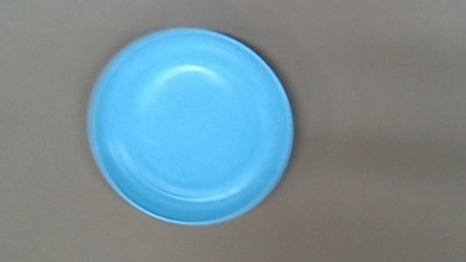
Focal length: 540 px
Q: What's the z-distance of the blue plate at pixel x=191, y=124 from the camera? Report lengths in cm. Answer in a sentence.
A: The distance from the camera to the blue plate at pixel x=191, y=124 is 55.4 centimeters.
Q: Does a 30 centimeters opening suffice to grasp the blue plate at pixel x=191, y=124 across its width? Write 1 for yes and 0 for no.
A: 1
